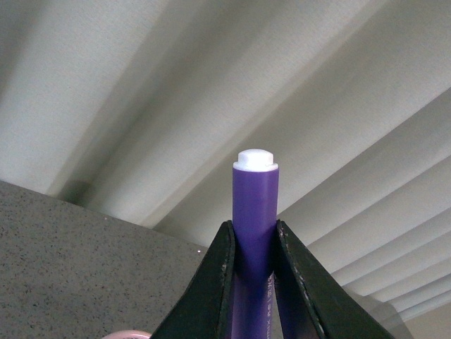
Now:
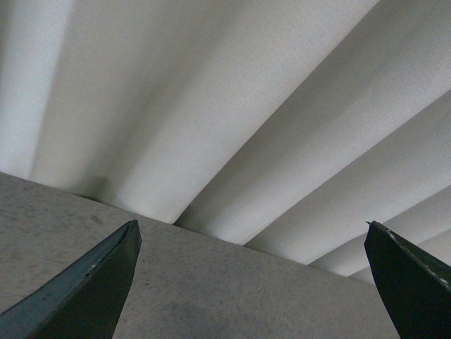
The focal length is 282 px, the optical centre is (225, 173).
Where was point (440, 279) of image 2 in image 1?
on the gripper
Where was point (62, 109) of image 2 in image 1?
out of view
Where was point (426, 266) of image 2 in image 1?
on the gripper
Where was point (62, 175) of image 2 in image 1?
out of view
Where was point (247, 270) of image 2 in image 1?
[148, 254]
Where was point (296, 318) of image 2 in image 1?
hidden
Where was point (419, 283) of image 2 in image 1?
on the gripper
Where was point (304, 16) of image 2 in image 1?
out of view
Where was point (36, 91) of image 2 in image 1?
out of view
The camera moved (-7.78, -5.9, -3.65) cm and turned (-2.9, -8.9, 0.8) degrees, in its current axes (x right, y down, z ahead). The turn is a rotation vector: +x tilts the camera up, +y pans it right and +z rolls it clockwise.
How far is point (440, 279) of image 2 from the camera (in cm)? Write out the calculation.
Same point in image 1: it moves with the camera, so can't triangulate
Depth by eye ≈ 7.0 cm
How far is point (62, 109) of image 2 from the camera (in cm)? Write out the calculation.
Same point in image 1: out of view, so can't triangulate
Depth by eye ≈ 25.8 cm
